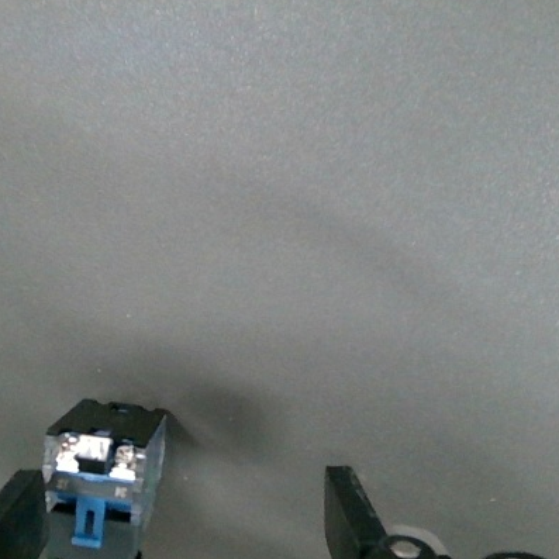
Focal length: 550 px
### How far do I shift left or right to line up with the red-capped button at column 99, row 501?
24 mm to the left

